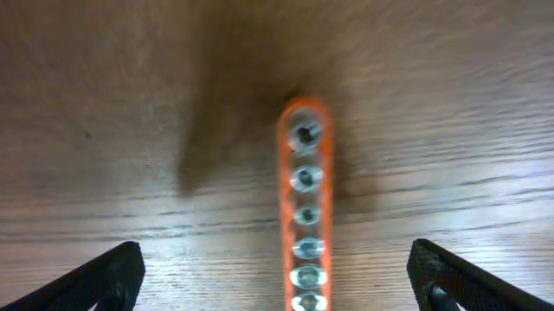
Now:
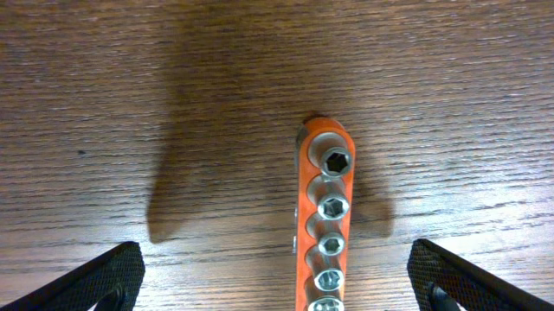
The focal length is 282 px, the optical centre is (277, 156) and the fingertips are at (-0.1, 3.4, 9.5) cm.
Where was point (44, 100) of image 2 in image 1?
[54, 89]
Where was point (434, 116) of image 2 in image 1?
[413, 90]
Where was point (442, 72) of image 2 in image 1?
[416, 47]
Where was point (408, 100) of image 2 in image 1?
[383, 76]
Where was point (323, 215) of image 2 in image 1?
[299, 189]
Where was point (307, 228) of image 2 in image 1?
[289, 202]
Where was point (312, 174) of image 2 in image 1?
[289, 150]
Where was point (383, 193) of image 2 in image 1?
[367, 170]
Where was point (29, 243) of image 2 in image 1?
[51, 216]
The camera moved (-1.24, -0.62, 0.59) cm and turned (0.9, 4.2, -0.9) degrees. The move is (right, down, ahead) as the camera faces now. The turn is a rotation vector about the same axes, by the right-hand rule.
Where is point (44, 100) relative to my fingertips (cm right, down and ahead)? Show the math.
In image 1: (54, 89)
Lens distortion: small
Corrected for the turn = (54, 89) rotated by (-0.9, -4.2, 0.9) degrees = (20, 86)
Disparity in x = 20 - 44 = -24 px
Pixels from centre = 20 - 277 = -257 px
Depth = (focal length · move right - pixels from centre · move ahead) / disparity = (282 · (-1.24) - (-257) · 0.59) / (-24) = (-349.68 - (-151.63)) / (-24) = -198.05 / (-24) = 8.3 cm
Right of the camera = (x - centre x) · depth / focal length = (44 - 277) · 8.3 / 282 = -6.9 cm
Down from the camera = (y - centre y) · depth / focal length = (100 - 156) · 8.3 / 282 = -1.6 cm
From the fingertips = (right, down, depth) - fingertips = (-6.9, -1.6, 8.3) - (-0.1, 3.4, 9.5) = (-6.8, -5.0, -1.2) cm
Between the fingers? no
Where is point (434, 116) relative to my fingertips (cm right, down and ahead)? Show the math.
In image 1: (413, 90)
Lens distortion: small
Corrected for the turn = (413, 90) rotated by (-0.9, -4.2, 0.9) degrees = (389, 99)
Disparity in x = 389 - 434 = -45 px
Pixels from centre = 389 - 277 = 112 px
Depth = (focal length · move right - pixels from centre · move ahead) / disparity = (282 · (-1.24) - 112 · 0.59) / (-45) = (-349.68 - 66.08) / (-45) = -415.76 / (-45) = 9.2 cm
Right of the camera = (x - centre x) · depth / focal length = (434 - 277) · 9.2 / 282 = 5.1 cm
Down from the camera = (y - centre y) · depth / focal length = (116 - 156) · 9.2 / 282 = -1.3 cm
From the fingertips = (right, down, depth) - fingertips = (5.1, -1.3, 9.2) - (-0.1, 3.4, 9.5) = (5.2, -4.7, -0.3) cm
Between the fingers? no
